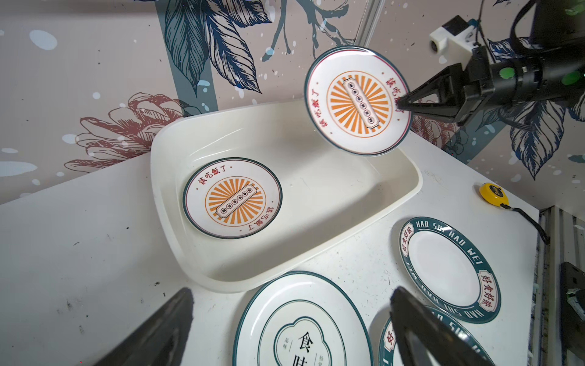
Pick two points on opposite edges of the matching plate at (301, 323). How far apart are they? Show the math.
Actual size ≈ 16.9 cm
Edge pixels: (241, 318), (361, 318)
Size in pixels = 361 - 241 = 120 px
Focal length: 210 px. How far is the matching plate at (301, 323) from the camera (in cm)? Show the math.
Distance from the camera = focal length · actual size / size in pixels = 210 · 16.9 / 120 = 29.6 cm
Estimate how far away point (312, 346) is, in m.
0.276
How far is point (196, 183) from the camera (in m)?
0.387
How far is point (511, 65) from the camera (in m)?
0.266
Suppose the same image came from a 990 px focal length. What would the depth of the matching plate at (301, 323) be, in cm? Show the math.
Distance from the camera = focal length · actual size / size in pixels = 990 · 16.9 / 120 = 139.4 cm
